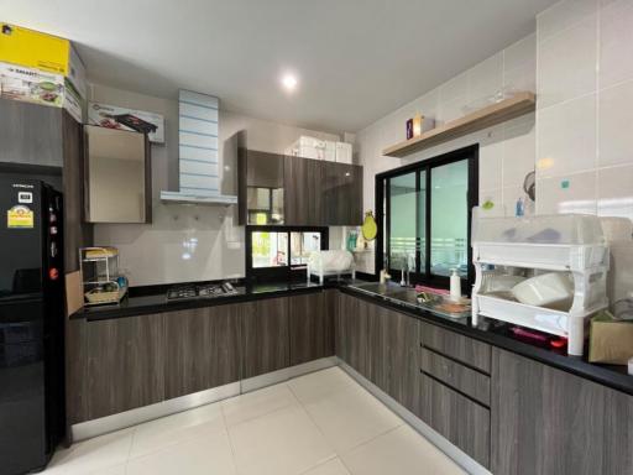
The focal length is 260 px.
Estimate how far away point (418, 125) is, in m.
2.186
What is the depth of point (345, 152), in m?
3.014
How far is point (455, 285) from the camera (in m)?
1.889
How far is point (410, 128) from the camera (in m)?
2.260
